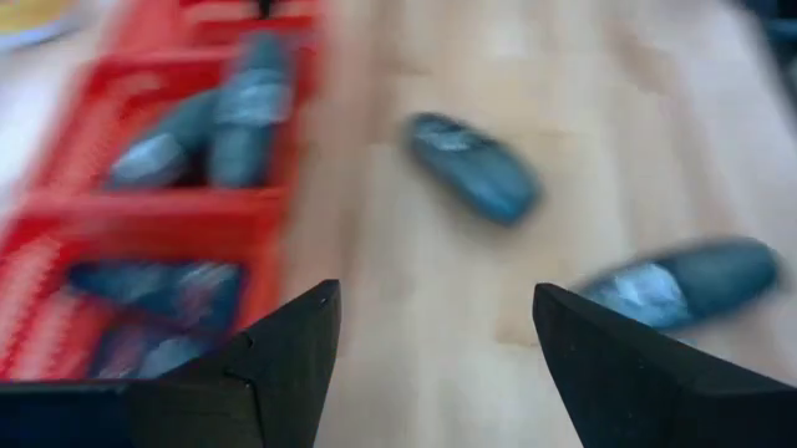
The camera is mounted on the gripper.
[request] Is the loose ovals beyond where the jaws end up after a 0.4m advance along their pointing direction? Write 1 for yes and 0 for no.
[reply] 0
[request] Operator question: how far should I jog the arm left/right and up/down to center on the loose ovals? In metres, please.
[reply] 0.033m right, 0.006m up
